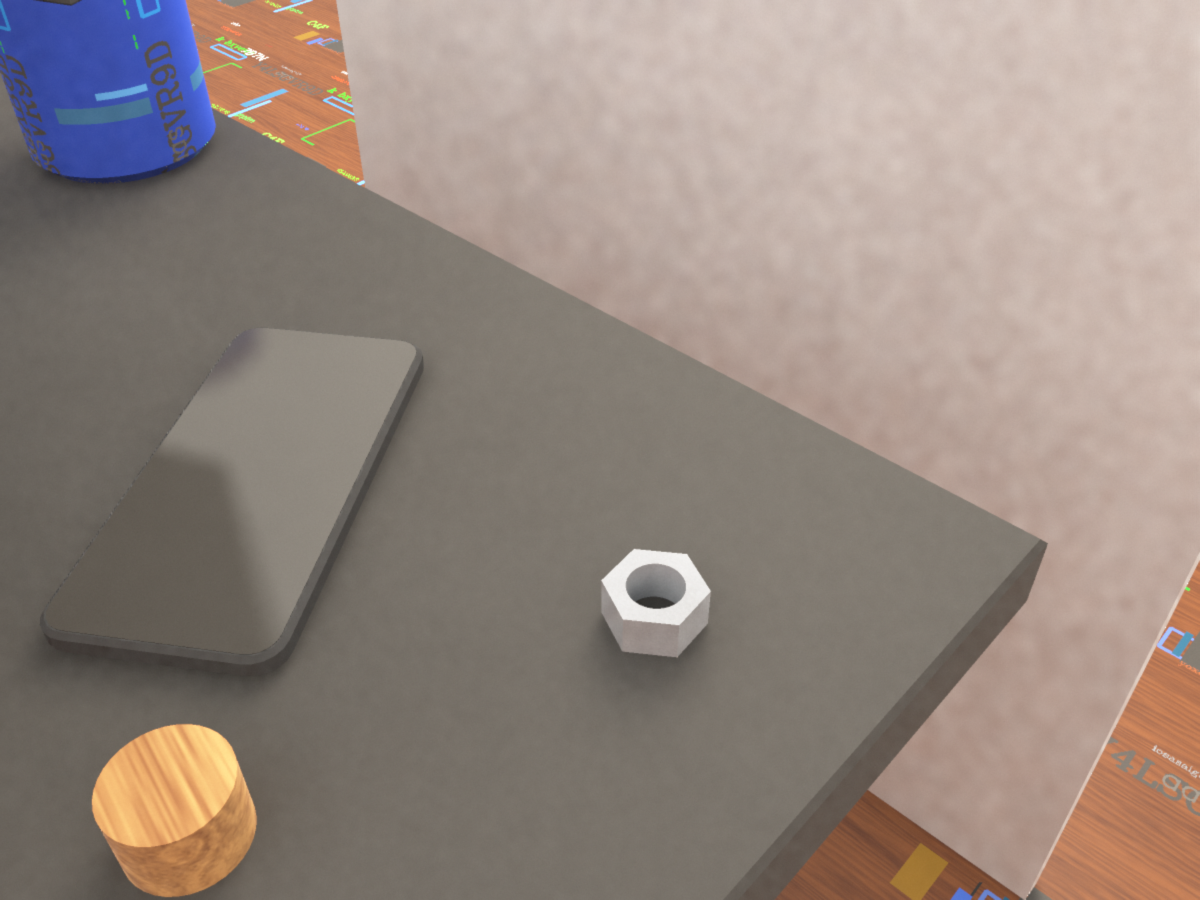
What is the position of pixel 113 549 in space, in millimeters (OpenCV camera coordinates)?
(-139, 28, 321)

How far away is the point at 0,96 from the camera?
575 millimetres

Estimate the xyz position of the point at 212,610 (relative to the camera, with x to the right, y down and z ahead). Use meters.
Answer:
(-0.105, 0.043, 0.304)

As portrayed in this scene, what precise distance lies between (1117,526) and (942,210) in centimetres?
21.4

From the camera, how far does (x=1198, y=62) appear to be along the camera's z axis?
51.1 centimetres

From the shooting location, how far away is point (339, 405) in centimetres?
37.1

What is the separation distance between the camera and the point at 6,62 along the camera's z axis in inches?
18.50

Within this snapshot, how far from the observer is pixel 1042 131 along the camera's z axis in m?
0.577

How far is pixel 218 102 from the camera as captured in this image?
2.039 metres

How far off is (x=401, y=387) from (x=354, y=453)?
0.035 m

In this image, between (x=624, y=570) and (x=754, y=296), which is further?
(x=754, y=296)

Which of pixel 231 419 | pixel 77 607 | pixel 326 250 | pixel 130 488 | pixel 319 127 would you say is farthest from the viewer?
pixel 319 127

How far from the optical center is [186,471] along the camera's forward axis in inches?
13.64

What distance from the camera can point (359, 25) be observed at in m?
0.938

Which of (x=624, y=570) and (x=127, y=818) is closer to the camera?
(x=127, y=818)

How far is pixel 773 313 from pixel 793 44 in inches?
7.27

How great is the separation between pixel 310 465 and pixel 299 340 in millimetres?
69
